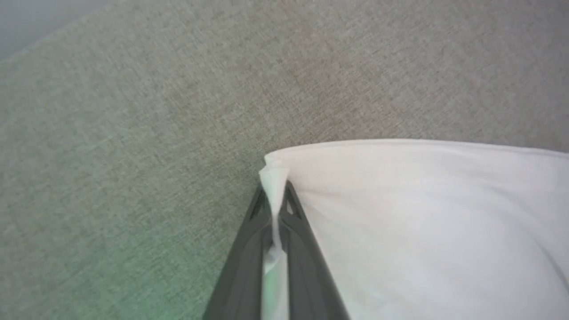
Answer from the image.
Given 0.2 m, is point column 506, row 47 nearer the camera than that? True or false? True
